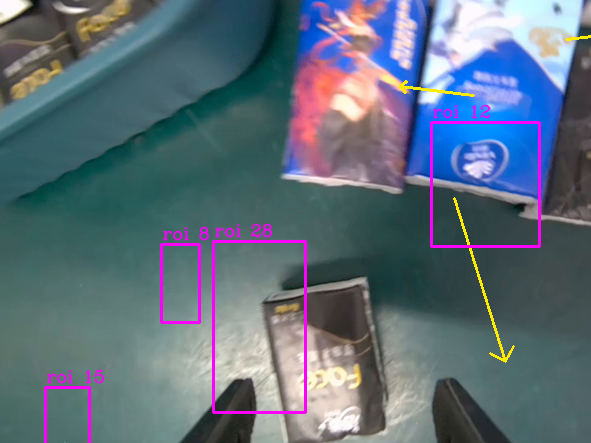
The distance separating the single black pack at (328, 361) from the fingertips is 40 mm.
